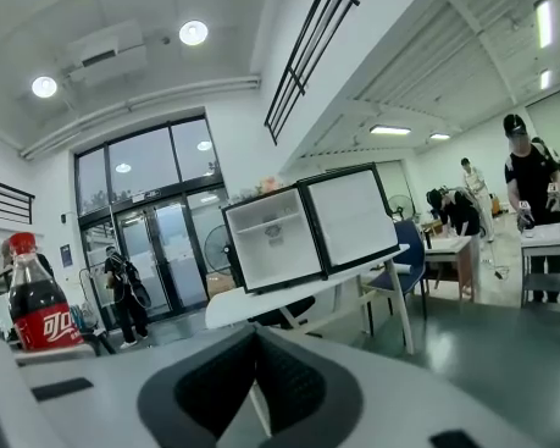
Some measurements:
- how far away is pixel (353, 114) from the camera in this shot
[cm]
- 273.5 centimetres.
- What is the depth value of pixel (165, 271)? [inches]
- It's roughly 132.7 inches from the lens.
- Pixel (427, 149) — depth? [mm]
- Its depth is about 4500 millimetres.
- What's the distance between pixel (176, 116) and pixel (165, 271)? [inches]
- I get 145.2 inches.
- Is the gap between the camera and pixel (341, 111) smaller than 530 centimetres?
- yes
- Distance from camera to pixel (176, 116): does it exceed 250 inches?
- no
